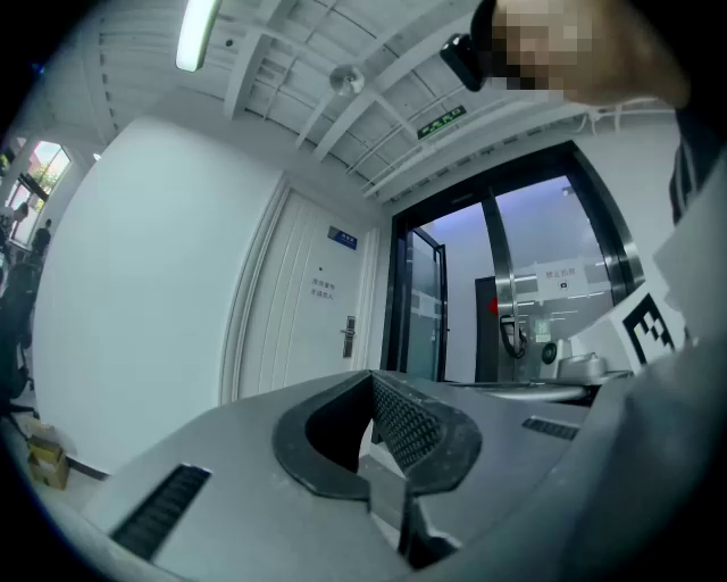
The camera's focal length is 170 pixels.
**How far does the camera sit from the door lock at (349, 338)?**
134.5 cm

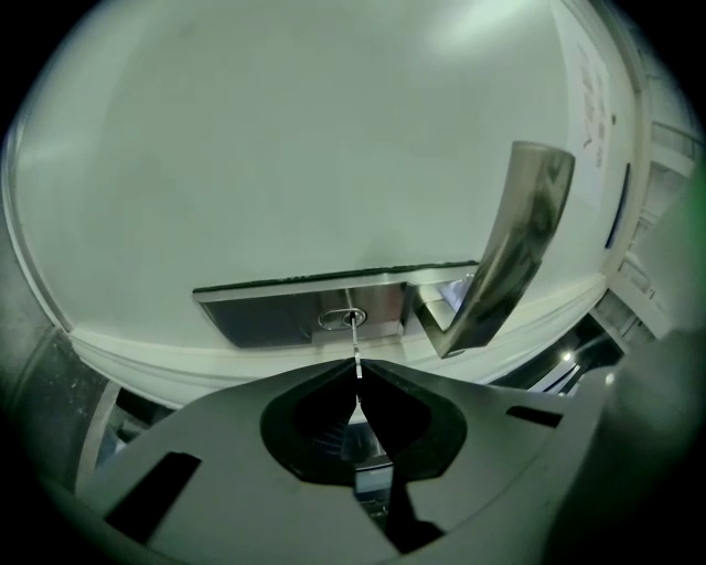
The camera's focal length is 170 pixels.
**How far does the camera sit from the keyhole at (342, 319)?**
13.3 cm

